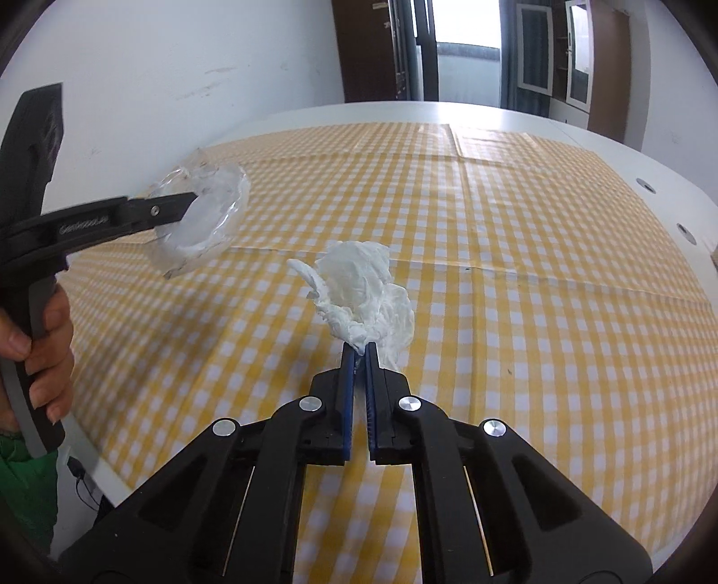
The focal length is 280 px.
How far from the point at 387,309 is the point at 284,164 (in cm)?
42.5

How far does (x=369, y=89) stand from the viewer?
6.019 ft

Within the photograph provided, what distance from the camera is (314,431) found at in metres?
0.07

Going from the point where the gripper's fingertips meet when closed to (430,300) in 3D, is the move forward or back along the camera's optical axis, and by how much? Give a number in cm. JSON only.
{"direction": "forward", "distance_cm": 8.0}

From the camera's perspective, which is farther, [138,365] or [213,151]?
[213,151]

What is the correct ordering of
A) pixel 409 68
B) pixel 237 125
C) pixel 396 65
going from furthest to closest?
pixel 409 68 → pixel 396 65 → pixel 237 125

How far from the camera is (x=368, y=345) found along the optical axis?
0.12 meters

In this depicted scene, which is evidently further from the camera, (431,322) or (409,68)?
(409,68)

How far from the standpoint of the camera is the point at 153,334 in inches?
8.44

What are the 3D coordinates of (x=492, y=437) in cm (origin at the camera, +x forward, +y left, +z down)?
(6.1, -3.7, 4.1)

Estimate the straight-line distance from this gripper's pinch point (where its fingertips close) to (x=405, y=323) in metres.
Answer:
0.03

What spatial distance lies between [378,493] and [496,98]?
3.69 metres

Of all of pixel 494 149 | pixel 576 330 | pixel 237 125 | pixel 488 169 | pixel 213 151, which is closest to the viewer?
pixel 576 330

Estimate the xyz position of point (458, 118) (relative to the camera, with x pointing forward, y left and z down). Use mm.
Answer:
(611, -272, -448)

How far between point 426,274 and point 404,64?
2.76m

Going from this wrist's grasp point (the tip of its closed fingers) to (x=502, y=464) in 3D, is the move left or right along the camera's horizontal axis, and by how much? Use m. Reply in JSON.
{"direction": "right", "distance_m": 0.034}

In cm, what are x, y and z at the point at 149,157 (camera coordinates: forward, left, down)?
(59.8, 63.8, -39.0)

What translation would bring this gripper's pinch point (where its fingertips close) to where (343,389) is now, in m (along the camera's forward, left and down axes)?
(-0.040, 0.006, -0.001)

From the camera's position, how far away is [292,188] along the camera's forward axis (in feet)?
1.24

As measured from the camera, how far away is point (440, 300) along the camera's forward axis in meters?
0.21

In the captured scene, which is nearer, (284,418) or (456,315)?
(284,418)

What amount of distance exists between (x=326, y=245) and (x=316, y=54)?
189.0 cm

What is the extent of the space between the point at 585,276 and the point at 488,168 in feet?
0.79

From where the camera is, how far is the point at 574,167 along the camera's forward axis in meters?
0.38

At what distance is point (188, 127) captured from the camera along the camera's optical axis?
2.326 feet

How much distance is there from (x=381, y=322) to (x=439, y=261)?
0.422 feet

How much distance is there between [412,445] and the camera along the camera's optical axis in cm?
6.7
